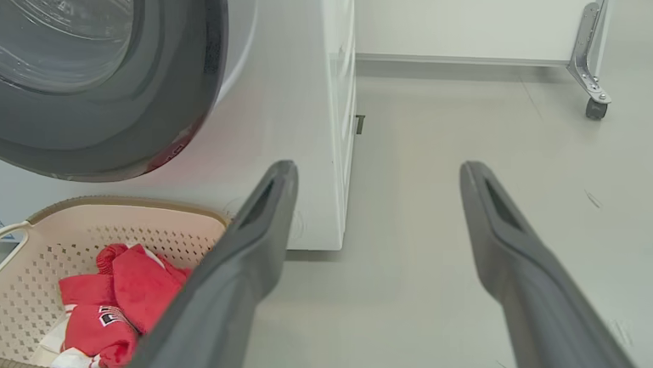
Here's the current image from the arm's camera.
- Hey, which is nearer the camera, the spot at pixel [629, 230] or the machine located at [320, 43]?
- The closer one is the machine located at [320, 43].
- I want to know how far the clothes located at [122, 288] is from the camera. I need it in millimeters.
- 498 millimeters from the camera.
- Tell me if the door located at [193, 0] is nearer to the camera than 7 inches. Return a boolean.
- false
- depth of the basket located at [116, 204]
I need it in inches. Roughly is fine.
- Its depth is about 22 inches.
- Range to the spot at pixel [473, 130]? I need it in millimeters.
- The camera is 885 millimeters from the spot at pixel [473, 130].
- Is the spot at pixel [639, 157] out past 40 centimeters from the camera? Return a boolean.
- true
